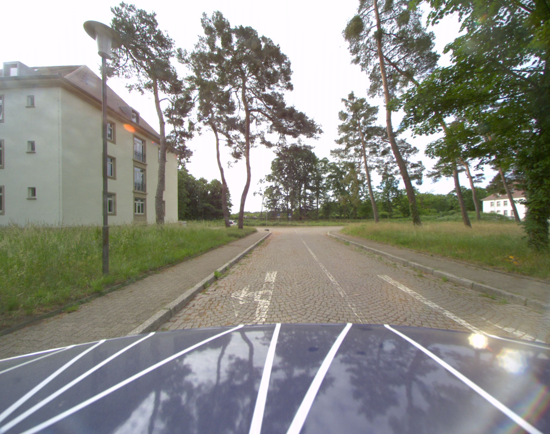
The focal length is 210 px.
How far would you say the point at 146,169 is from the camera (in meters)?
25.4

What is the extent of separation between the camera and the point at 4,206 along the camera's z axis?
703 inches

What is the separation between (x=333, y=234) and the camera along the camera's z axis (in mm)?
21011

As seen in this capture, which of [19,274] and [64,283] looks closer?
[19,274]

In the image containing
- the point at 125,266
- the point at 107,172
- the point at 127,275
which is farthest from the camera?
the point at 107,172

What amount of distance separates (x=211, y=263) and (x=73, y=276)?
378 centimetres

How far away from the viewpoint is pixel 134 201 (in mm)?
23473

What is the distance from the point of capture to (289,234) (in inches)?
904

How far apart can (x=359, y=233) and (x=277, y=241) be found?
273 inches

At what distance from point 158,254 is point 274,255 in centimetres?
471

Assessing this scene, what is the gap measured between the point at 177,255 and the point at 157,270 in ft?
5.45

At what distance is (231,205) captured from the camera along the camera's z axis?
260 feet

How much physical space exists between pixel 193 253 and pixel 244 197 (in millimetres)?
13845

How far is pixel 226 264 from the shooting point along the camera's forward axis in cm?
749

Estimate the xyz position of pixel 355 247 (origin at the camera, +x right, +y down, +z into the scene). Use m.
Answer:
(4.82, 1.82, 12.31)

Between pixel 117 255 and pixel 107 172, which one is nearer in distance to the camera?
pixel 117 255

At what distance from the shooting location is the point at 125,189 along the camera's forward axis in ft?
73.1

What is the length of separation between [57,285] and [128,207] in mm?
21927

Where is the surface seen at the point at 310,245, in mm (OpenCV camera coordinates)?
(2332, 1844, 13495)

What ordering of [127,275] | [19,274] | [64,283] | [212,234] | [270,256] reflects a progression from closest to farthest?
[19,274], [64,283], [127,275], [270,256], [212,234]

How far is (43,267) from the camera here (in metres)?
4.23

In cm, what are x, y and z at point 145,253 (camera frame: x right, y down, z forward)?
(-398, 114, 656)

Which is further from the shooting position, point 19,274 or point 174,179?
point 174,179
